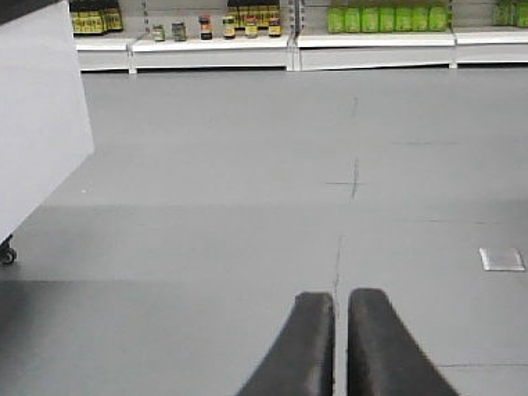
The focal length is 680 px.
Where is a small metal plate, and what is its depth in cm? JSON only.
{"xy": [495, 258], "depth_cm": 197.7}
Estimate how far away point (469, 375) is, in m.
1.519
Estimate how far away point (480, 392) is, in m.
1.472
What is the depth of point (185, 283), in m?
1.896
